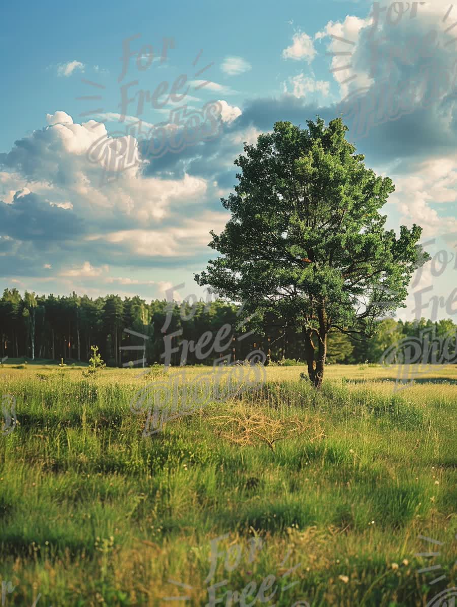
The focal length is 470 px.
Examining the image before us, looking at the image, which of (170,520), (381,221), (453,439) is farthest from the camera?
(381,221)

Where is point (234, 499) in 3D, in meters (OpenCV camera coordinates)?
(0.09, 2.95, 7.03)

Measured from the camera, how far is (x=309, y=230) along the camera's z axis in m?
18.0

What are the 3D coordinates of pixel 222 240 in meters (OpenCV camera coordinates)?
(-0.25, -2.69, 19.94)

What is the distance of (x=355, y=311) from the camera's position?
1878 centimetres

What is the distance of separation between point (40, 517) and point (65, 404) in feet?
20.6

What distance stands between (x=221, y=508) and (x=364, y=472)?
3365mm

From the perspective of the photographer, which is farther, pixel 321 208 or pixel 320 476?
pixel 321 208

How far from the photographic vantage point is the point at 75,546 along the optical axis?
5410 millimetres

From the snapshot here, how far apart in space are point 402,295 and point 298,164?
6.87m

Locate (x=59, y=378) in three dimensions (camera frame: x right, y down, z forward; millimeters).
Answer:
(-5942, 2627, 16406)

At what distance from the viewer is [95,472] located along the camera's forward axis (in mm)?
8281

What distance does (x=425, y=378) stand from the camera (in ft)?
150

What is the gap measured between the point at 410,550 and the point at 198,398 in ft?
27.0

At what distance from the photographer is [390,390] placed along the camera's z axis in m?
20.8

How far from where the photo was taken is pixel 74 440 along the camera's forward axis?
949 centimetres

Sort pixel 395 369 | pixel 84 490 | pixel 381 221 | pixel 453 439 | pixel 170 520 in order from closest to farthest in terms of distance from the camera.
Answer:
pixel 170 520
pixel 84 490
pixel 453 439
pixel 381 221
pixel 395 369

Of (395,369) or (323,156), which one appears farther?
(395,369)

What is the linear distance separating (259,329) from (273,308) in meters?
1.21

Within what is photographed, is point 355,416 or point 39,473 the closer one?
point 39,473

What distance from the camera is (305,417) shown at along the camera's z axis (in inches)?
509

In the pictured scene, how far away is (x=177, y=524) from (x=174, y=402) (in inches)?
250

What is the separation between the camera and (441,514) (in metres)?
7.22
